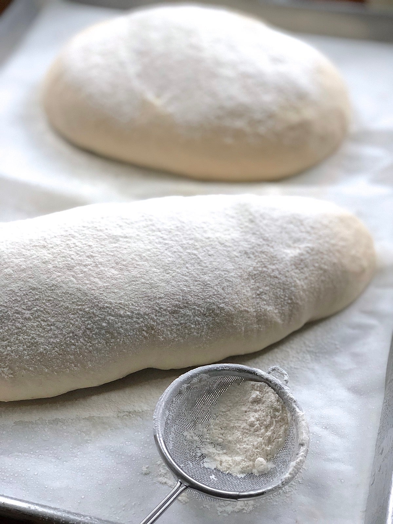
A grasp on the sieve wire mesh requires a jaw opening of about 6.2 cm.
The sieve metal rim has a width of 7.4 cm.
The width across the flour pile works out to 4.8 cm.
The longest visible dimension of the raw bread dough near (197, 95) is 21.5 cm.
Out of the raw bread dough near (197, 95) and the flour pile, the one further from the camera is the raw bread dough.
